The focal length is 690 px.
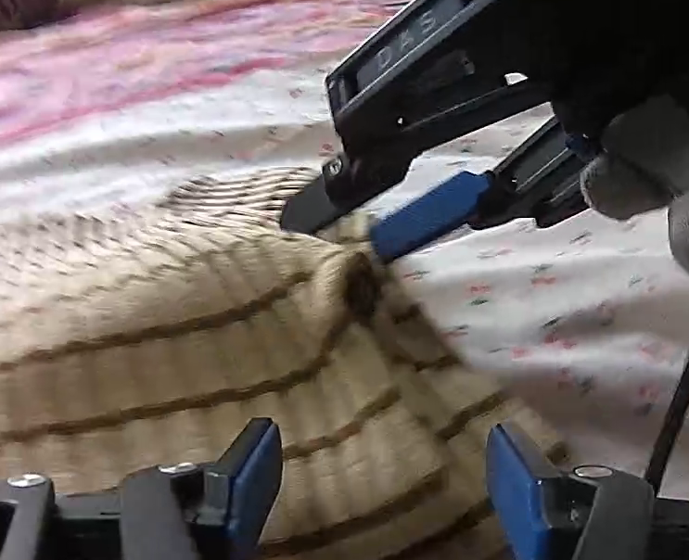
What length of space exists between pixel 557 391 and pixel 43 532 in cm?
22.6

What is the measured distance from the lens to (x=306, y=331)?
0.689 ft

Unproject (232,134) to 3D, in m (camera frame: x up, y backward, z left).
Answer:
(0.114, -0.533, 0.089)

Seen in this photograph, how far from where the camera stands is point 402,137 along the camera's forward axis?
19.7cm

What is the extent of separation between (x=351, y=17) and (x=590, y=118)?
777 mm

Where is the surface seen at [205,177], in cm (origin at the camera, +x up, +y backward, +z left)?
(7.3, -48.8, 10.0)

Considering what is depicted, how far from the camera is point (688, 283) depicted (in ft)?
1.05

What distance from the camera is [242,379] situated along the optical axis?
0.20 meters

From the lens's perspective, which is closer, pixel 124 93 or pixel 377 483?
pixel 377 483

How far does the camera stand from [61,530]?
0.09 meters

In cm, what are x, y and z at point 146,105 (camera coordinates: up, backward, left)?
(16.8, -63.8, 19.3)

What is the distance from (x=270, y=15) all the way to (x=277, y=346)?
32.61 inches

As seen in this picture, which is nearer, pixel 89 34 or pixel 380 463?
pixel 380 463

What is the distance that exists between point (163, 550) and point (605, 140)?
0.522ft

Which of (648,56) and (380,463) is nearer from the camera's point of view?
(648,56)

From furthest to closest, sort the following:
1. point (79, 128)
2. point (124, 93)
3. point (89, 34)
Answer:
1. point (89, 34)
2. point (124, 93)
3. point (79, 128)

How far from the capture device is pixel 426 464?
0.595 feet

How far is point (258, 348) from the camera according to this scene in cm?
20.5

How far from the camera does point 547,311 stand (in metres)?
0.31

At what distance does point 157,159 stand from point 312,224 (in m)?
0.33

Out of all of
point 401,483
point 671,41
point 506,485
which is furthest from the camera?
point 401,483

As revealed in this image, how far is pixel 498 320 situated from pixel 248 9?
0.82m

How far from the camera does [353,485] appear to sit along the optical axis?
0.584 ft
